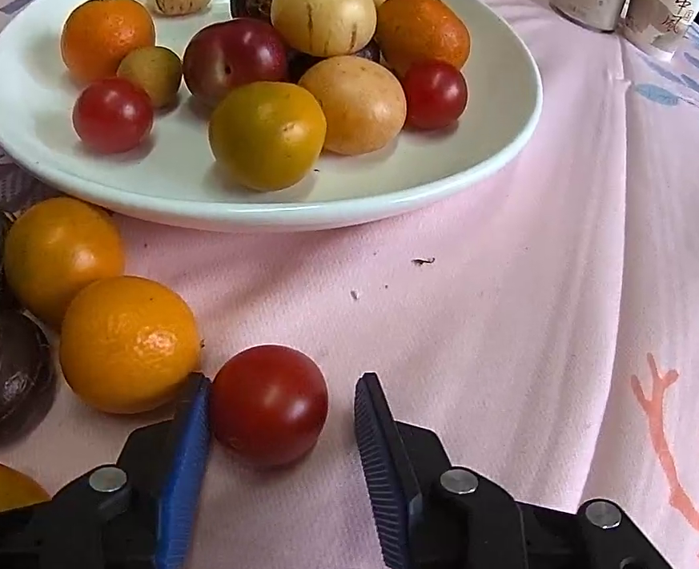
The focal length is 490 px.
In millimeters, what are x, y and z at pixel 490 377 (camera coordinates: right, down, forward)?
(43, 28, 142)

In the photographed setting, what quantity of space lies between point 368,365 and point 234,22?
0.135 meters

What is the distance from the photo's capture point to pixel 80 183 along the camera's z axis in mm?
122

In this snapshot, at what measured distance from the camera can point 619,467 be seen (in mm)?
128

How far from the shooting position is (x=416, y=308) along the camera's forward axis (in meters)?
0.156

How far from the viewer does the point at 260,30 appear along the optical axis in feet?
0.547

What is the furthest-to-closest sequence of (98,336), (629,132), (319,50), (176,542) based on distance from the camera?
1. (629,132)
2. (319,50)
3. (98,336)
4. (176,542)

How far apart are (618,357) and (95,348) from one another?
6.24 inches

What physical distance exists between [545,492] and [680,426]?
0.062 metres

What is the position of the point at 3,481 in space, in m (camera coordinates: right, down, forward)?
(-0.075, 0.045, 0.083)

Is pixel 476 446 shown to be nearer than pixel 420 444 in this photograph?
No

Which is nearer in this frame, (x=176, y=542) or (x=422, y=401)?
(x=176, y=542)

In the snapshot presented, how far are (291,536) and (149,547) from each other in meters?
0.051

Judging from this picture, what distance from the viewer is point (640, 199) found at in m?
0.203

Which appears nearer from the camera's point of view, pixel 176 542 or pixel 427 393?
pixel 176 542

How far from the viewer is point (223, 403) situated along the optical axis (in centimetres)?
10.9

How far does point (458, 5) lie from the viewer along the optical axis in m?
0.242

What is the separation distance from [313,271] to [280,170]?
0.110 feet

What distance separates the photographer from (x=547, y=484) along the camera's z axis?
0.123 m

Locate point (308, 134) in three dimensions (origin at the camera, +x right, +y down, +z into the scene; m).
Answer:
(-0.012, -0.046, 0.148)

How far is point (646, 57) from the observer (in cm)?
32.3

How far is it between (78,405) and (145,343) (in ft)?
0.122

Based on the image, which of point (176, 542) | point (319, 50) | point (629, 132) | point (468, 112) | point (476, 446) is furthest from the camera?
point (629, 132)
